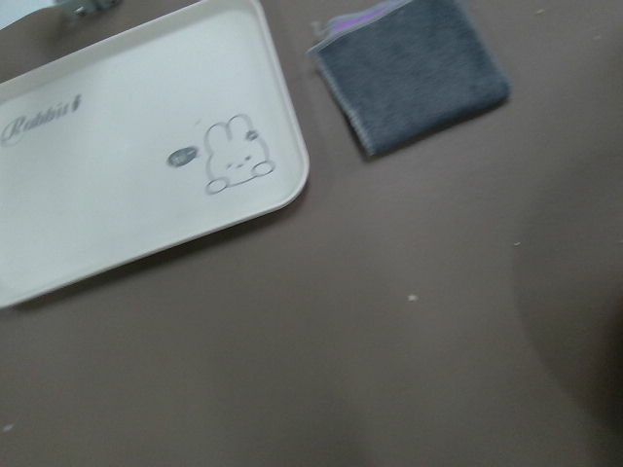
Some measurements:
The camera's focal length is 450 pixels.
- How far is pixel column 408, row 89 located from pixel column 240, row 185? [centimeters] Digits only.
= 15.6
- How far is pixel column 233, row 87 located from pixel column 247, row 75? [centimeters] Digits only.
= 1.7
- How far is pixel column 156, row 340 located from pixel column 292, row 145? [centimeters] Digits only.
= 19.1
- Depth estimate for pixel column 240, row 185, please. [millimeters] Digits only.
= 375
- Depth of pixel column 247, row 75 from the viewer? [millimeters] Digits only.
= 403
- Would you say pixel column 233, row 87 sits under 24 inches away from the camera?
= Yep
